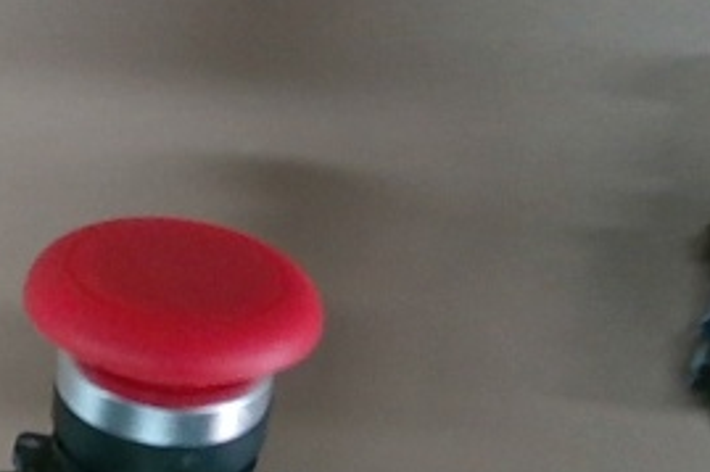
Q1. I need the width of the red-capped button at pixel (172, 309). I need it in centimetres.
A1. About 3.8 cm.

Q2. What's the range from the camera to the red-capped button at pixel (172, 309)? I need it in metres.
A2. About 0.129 m.

